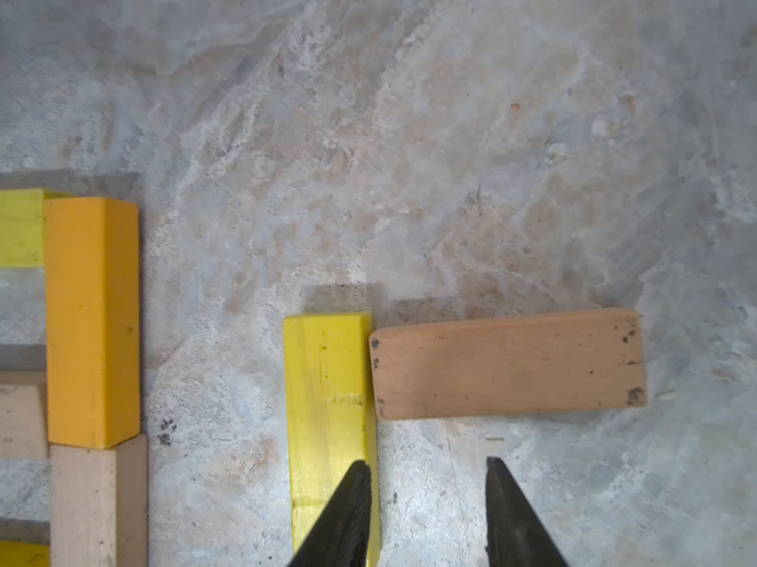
Prompt: Along the tool's pointing axis, how far past the tip is the yellow block at <93, 229> (cm)? Return JSON.
Response: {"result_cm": 6.5}

Prompt: Where does the yellow block at <93, 229> sit laterally compared with the fingertips (cm)? Return JSON. Count right as positive.
Response: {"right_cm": -12.9}

